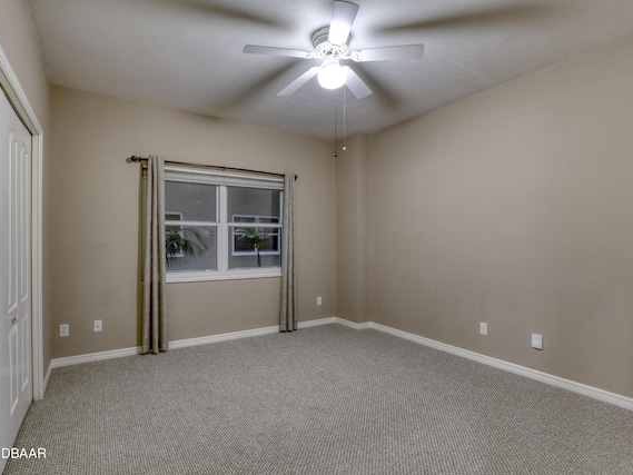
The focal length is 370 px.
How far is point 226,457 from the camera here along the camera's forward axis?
200 centimetres

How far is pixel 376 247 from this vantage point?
4.79 metres

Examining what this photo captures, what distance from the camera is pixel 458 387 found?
2.97 meters

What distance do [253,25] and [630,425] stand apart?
3586 millimetres

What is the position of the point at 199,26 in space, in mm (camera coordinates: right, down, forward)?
(-787, -1423, 2476)

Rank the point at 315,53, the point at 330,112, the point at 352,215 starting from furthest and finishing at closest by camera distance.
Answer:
the point at 352,215, the point at 330,112, the point at 315,53

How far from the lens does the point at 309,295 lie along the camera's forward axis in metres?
4.99

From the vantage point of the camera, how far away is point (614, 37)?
8.58 feet

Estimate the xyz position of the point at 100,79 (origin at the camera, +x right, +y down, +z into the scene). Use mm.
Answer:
(-1916, -1402, 3255)

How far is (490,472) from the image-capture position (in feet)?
6.22

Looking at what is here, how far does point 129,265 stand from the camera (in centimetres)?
376

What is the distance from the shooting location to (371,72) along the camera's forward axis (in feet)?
10.3

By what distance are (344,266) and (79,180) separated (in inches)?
127

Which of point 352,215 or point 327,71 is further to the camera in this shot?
point 352,215

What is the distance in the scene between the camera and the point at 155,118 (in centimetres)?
389

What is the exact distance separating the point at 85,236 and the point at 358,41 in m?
3.02

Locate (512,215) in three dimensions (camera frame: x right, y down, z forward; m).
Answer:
(1.76, -0.20, 3.34)

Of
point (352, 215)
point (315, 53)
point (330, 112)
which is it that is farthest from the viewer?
point (352, 215)

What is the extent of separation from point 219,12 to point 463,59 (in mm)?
1867

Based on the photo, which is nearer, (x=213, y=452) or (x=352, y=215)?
(x=213, y=452)

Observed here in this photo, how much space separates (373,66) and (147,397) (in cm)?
312

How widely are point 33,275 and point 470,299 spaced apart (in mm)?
3731

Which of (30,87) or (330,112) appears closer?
(30,87)
